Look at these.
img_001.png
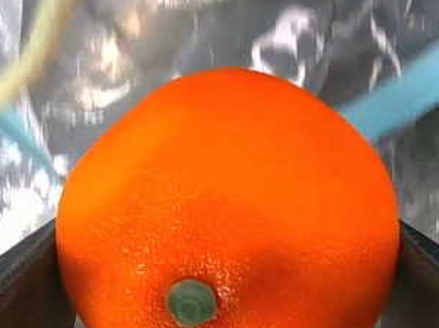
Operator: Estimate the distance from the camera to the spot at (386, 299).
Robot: roughly 12.0cm
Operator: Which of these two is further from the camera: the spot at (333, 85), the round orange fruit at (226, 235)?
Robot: the spot at (333, 85)
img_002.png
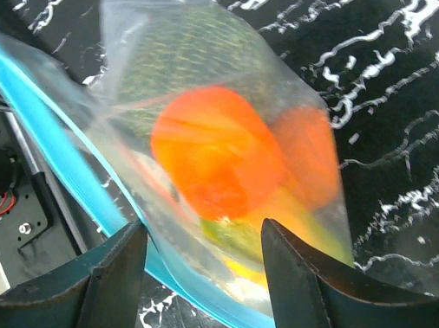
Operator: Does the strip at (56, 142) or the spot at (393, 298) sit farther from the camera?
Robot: the strip at (56, 142)
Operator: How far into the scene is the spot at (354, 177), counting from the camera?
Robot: roughly 30.7cm
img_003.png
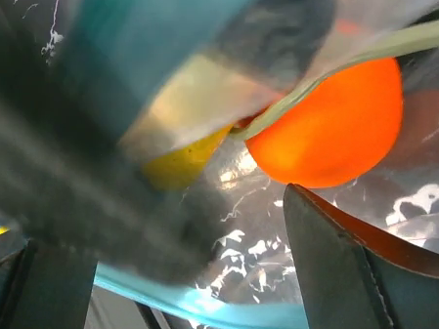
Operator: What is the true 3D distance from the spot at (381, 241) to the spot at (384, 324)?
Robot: roughly 2.2cm
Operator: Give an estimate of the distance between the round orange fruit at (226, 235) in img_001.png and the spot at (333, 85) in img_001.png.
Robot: roughly 12.6cm
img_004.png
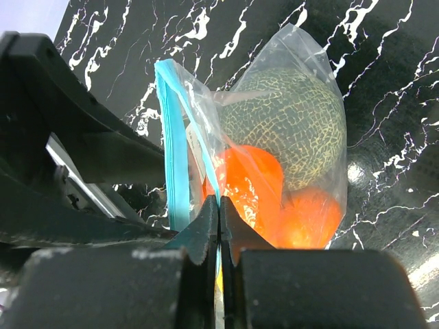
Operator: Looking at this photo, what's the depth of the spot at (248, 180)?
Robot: roughly 17.3cm
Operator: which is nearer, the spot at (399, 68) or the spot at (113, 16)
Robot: the spot at (399, 68)
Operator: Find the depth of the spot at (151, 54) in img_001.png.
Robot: roughly 23.2cm
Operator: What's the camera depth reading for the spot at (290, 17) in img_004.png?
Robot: roughly 31.2cm
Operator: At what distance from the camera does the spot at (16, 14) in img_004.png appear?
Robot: roughly 44.1cm
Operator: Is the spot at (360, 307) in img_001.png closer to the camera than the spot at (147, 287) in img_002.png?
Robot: yes
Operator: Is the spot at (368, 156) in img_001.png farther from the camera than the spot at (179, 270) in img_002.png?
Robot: no
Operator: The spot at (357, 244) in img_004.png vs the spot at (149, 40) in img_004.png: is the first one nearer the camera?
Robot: yes
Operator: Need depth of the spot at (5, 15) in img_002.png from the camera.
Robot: roughly 10.9cm
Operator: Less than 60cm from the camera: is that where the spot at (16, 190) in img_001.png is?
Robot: yes
